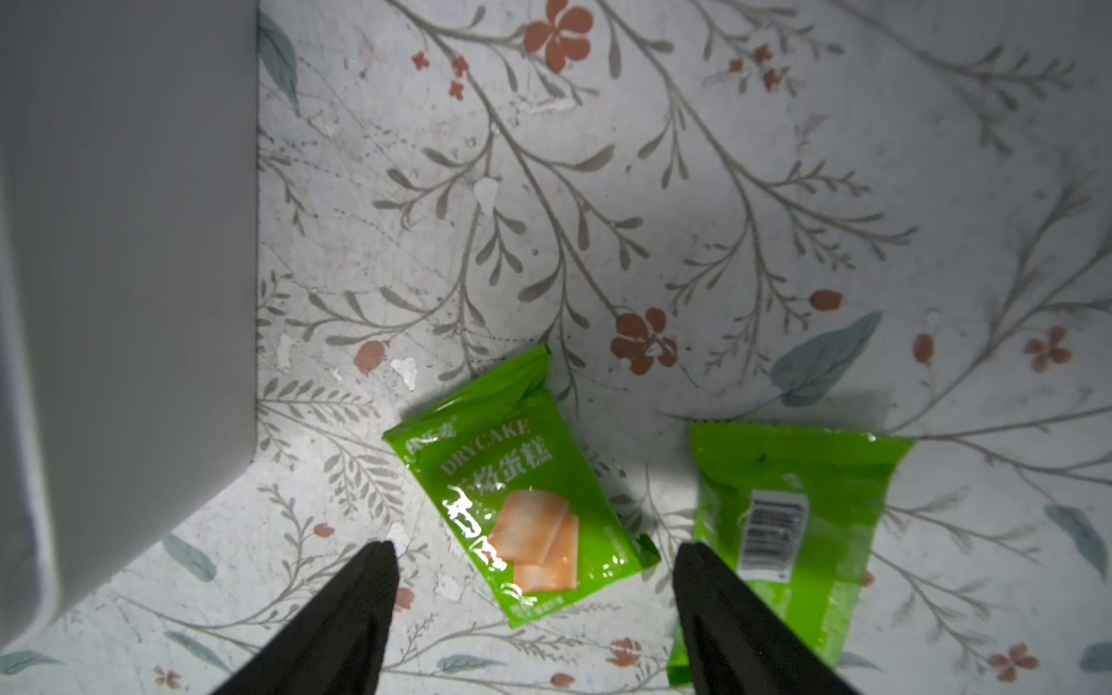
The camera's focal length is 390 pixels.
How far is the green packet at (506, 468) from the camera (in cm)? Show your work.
Actual size ≈ 6.8 cm
Endpoints: (463, 389), (578, 600)
Size in pixels = √((578 − 463)² + (600 − 389)²) = 240 px
Depth = focal length × actual size / size in pixels = 390 × 6.8 / 240 = 11.1 cm
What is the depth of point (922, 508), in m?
0.120
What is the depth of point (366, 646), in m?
0.083
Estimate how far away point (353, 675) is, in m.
0.079
